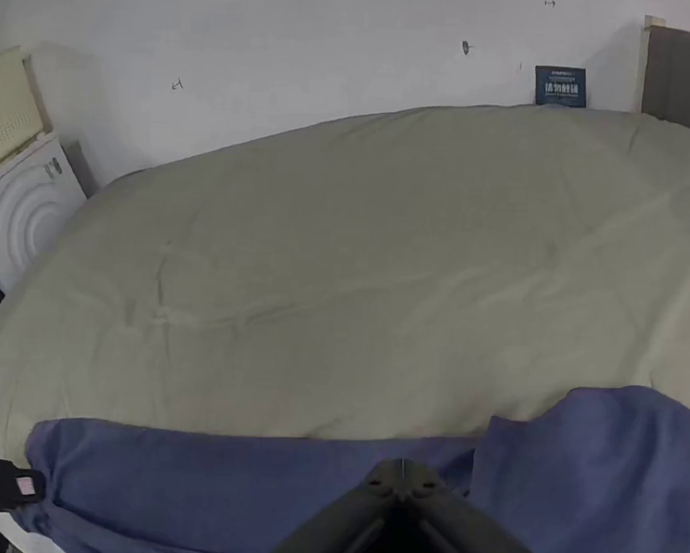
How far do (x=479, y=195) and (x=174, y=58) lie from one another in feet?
3.853

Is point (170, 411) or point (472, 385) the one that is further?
point (170, 411)

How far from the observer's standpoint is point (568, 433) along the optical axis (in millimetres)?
168

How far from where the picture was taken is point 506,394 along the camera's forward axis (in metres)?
0.244

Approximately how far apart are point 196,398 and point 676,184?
2.434 ft

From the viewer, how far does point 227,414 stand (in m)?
0.294

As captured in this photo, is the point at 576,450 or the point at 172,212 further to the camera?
the point at 172,212

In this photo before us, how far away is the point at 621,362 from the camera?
0.229m

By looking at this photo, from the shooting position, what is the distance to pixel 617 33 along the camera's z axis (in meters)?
0.702

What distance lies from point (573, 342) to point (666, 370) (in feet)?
0.310

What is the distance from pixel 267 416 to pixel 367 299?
0.509ft

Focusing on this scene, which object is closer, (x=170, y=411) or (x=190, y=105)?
(x=170, y=411)

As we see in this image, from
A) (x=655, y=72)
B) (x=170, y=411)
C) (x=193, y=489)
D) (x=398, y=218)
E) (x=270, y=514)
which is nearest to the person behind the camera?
(x=270, y=514)

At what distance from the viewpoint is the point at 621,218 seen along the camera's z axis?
1.189ft

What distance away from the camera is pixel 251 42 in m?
0.965

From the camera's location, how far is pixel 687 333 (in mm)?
221

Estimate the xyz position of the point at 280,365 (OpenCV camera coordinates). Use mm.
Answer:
(-63, 82, 322)

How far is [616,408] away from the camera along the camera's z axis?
16.6 centimetres

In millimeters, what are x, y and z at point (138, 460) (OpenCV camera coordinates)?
(-201, 161, 265)

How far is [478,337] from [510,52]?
1014 millimetres

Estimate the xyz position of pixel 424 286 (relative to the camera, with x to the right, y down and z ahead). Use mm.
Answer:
(82, 10, 357)

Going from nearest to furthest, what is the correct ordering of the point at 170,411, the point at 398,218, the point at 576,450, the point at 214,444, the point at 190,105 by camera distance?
the point at 576,450 < the point at 214,444 < the point at 170,411 < the point at 398,218 < the point at 190,105

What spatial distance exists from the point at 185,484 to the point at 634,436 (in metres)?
0.331
